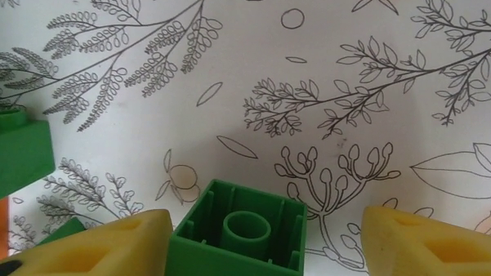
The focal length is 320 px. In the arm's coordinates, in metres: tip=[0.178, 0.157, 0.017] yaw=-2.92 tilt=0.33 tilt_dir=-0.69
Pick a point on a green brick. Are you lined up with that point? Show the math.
Green brick: pixel (237, 246)
Going straight down, the gripper lands at: (267, 222)
Offset right in the image ≈ -0.004 m
Offset up in the image ≈ 0.004 m
Image right, in the arm's axes = (cos(yaw), sin(yaw)) = (cos(-2.92), sin(-2.92)) = (-0.976, -0.220)
Image up, in the arm's axes = (-sin(yaw), cos(yaw)) = (0.220, -0.976)
Move = offset right · image right + offset up · image up = -0.004 · (-0.976, -0.220) + 0.004 · (0.220, -0.976) = (0.005, -0.003) m
Goal = tip + move = (0.178, 0.157) + (0.005, -0.003) = (0.183, 0.154) m
Distance to move = √(0.005² + (-0.003)²) = 0.006 m
Lined up (within 0.02 m)? 0.006 < 0.02, so yes
